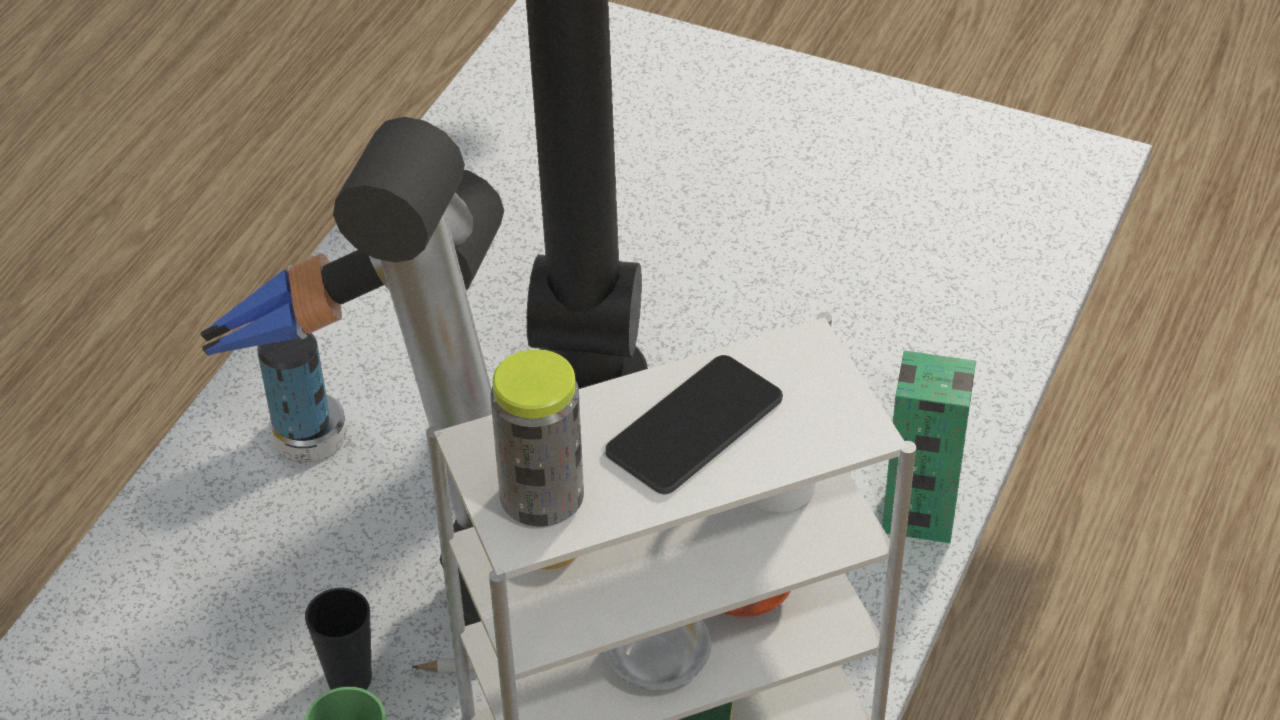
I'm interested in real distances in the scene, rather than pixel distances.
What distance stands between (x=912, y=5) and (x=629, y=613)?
8.098ft

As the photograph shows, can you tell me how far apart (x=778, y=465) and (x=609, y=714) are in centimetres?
33.0

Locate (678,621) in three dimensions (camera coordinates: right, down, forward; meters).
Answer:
(0.034, 0.234, 1.962)

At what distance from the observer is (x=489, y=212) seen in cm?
212.6

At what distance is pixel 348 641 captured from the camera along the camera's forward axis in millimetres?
2188

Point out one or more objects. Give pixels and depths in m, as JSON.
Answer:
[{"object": "phone", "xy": [693, 424], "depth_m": 1.923}, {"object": "can", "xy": [294, 386], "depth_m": 2.405}]

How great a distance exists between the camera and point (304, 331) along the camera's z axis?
2.14 metres

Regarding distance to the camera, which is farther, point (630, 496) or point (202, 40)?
point (202, 40)

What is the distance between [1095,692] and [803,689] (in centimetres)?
96.8

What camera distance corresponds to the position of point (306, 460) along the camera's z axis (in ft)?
8.16

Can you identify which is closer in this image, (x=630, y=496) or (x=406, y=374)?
(x=630, y=496)

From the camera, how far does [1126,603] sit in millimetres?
3197

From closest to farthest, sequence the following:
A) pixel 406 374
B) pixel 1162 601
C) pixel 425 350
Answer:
pixel 425 350
pixel 406 374
pixel 1162 601

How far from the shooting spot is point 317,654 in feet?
7.31

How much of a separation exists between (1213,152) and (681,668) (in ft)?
7.05

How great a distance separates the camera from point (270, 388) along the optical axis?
2417 millimetres

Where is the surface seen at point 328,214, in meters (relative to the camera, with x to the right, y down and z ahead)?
(-0.542, -0.253, 3.810)

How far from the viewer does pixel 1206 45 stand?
4103 mm
